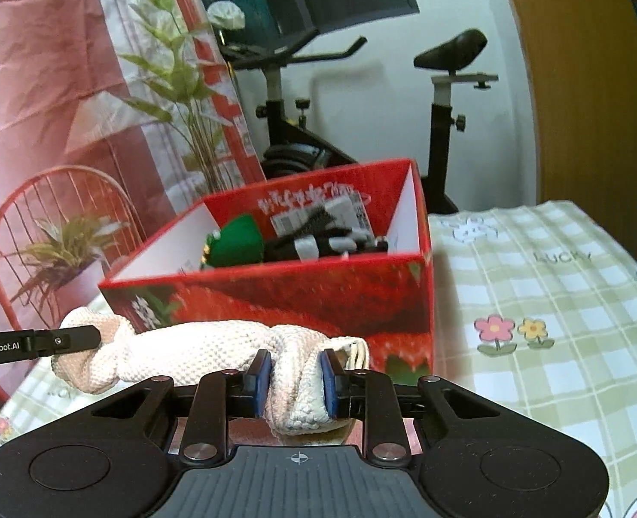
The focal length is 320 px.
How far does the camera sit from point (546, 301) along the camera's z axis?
0.898 ft

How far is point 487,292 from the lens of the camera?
12.38 inches

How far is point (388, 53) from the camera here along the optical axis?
104.3 centimetres

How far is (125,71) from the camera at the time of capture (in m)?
0.630

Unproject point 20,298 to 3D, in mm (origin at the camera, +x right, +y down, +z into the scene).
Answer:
(-624, 70, 455)

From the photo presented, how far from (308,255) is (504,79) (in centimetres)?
110.5

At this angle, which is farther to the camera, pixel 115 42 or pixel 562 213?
pixel 115 42

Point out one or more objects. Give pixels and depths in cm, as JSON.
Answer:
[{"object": "green toy", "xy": [240, 242], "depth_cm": 32.2}, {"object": "table", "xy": [547, 326], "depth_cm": 24.6}, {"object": "cream cloth", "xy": [208, 347], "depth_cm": 15.0}]

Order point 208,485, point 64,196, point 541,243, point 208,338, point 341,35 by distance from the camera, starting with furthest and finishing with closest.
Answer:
point 341,35 → point 64,196 → point 541,243 → point 208,338 → point 208,485

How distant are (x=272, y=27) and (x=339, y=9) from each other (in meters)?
0.379

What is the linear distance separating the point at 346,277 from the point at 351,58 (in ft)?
4.071

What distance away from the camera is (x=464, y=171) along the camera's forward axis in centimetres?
115.9

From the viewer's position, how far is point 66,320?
0.193 metres

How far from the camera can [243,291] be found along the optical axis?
0.715ft

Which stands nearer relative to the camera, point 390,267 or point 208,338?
point 208,338

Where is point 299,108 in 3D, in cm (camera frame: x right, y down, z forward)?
(-5.9, -52.5, 103.1)

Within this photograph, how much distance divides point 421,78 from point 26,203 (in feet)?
4.242

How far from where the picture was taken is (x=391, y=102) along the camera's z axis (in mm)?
1145
